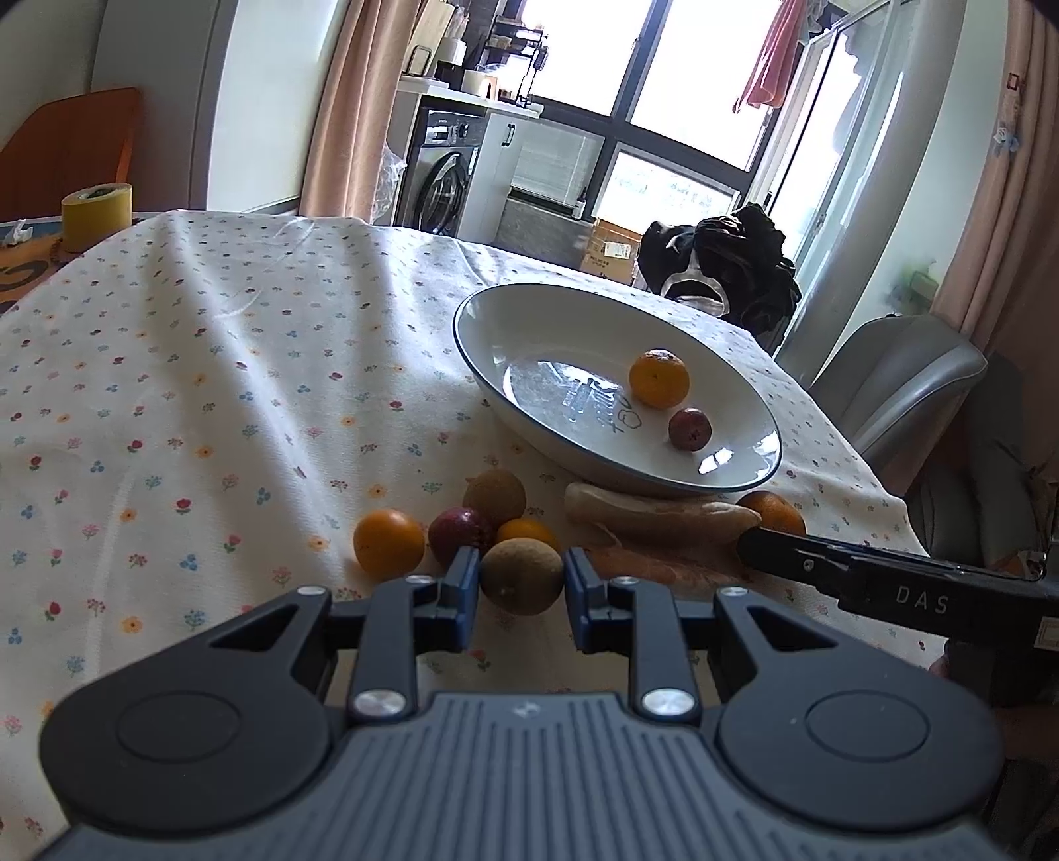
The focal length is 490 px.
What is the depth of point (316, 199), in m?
1.055
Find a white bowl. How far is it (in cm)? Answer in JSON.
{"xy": [549, 354], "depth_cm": 32.8}
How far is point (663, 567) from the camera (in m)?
0.189
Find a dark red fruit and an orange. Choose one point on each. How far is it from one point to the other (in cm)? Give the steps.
Dark red fruit: at (689, 426), depth ≈ 28.4 cm
Orange: at (660, 381), depth ≈ 30.7 cm
Offset across the image ≈ 3.2 cm
Depth offset = 30.7 - 28.4 = 2.3 cm
Distance = √(offset across the image² + depth offset²) = √(3.2² + 2.3²) = 3.9 cm
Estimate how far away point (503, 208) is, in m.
2.646
